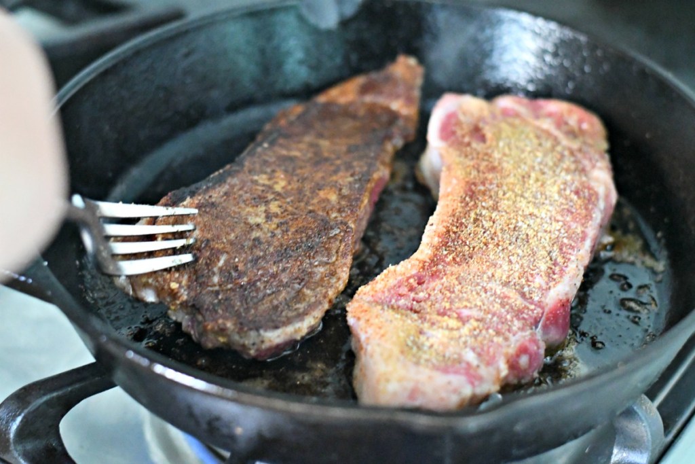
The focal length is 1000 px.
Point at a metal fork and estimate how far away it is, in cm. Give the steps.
Location: (106, 229)
Opposite edges: (67, 215), (194, 256)
Size in the image = √((194 - 67)² + (256 - 215)²) = 133 px
Physical size ≈ 5.6 cm
Distance = focal length × physical size / size in the image = 1000 × 5.6 / 133 = 42.1 cm
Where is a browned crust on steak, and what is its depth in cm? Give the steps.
Location: (288, 215)
Opposite edges: (194, 338), (410, 58)
Size in the image = √((410 - 194)² + (338 - 58)²) = 354 px
Physical size ≈ 16.4 cm
Distance = focal length × physical size / size in the image = 1000 × 16.4 / 354 = 46.3 cm
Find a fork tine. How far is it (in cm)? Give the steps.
Location: (137, 209)
Opposite edges: (85, 202), (197, 212)
Size in the image = √((197 - 85)² + (212 - 202)²) = 112 px
Physical size ≈ 4.8 cm
Distance = focal length × physical size / size in the image = 1000 × 4.8 / 112 = 42.9 cm
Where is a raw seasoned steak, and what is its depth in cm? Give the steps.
Location: (486, 253)
Opposite edges: (406, 403), (567, 103)
Size in the image = √((567 - 406)² + (403 - 103)²) = 340 px
Physical size ≈ 15.0 cm
Distance = focal length × physical size / size in the image = 1000 × 15.0 / 340 = 44.1 cm
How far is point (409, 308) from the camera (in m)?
0.420
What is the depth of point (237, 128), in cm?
57.9
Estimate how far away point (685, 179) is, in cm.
49.3
